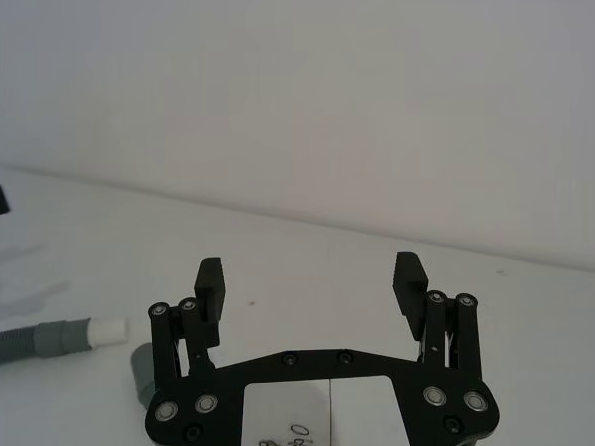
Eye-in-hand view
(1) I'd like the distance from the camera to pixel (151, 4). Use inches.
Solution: 15.3 inches, roughly.
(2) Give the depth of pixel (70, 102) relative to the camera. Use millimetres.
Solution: The camera is 470 millimetres from pixel (70, 102).
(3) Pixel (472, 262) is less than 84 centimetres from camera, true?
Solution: Yes.
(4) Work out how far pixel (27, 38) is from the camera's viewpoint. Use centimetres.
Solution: Somewhere near 43.6 centimetres.
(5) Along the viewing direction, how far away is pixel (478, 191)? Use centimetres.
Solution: 39.8 centimetres.
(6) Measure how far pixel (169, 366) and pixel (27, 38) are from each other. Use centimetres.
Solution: About 47.6 centimetres, straight-line.
